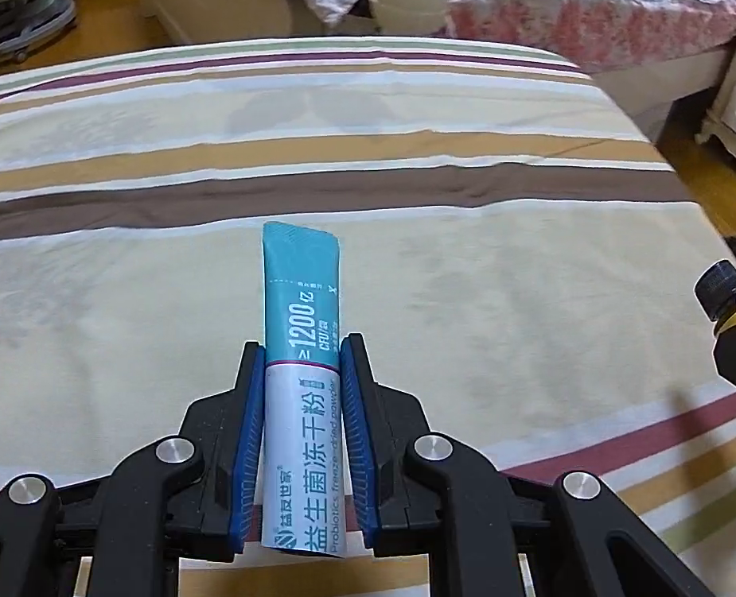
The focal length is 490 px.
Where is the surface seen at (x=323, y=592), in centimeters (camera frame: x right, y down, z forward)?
(-1.0, 8.7, 12.4)

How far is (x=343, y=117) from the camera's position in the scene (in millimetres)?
265

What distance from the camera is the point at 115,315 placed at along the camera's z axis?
17.1cm

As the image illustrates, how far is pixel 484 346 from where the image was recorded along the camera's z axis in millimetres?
183

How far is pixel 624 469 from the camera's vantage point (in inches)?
6.13

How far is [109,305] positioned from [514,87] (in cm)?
29.5

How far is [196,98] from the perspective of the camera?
0.267 meters

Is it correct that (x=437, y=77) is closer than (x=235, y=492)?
No

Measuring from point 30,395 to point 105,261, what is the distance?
6.8 centimetres

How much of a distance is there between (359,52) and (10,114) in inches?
10.05

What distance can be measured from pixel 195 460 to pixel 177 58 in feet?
1.045

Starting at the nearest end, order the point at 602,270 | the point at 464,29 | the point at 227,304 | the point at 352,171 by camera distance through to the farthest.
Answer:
the point at 227,304, the point at 602,270, the point at 352,171, the point at 464,29

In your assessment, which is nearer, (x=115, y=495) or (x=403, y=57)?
(x=115, y=495)

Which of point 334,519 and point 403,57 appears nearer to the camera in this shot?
point 334,519

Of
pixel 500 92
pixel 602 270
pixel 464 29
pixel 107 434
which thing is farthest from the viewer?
pixel 464 29

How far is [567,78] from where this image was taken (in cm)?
34.3

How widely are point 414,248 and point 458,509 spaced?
0.149 metres

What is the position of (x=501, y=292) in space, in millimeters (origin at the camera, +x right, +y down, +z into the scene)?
(56, -2, 199)

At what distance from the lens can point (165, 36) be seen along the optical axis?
1665 millimetres

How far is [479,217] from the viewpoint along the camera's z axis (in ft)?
0.737

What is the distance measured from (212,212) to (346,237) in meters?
0.062

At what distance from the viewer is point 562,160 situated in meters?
0.264

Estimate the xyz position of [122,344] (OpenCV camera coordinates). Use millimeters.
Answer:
(-90, 19, 164)
